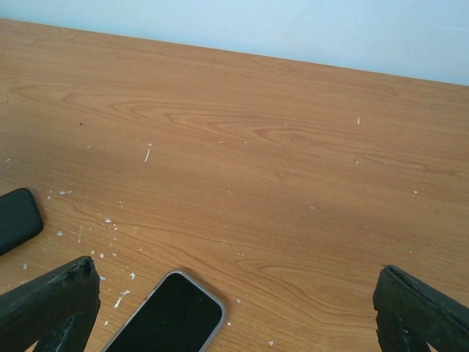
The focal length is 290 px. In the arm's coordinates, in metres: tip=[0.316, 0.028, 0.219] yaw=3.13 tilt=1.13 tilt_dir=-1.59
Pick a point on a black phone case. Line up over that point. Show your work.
Black phone case: at (22, 223)
Where the gripper would land: (241, 347)
Offset right in the picture ≈ -0.257 m
Offset up in the picture ≈ 0.126 m
Picture right, in the arm's axes = (cos(yaw), sin(yaw)) = (cos(3.13), sin(3.13)) = (-1.000, 0.012)
Picture up, in the arm's axes = (-sin(yaw), cos(yaw)) = (-0.012, -1.000)
Move = offset right × picture right + offset up × picture up = -0.257 × (-1.000, 0.012) + 0.126 × (-0.012, -1.000) = (0.255, -0.129) m
Target = tip + move = (0.316, 0.028) + (0.255, -0.129) = (0.571, -0.101) m
Distance to move = √(0.255² + (-0.129)²) = 0.286 m
Already lined up (within 0.02 m)? 0.286 ≥ 0.02, so no
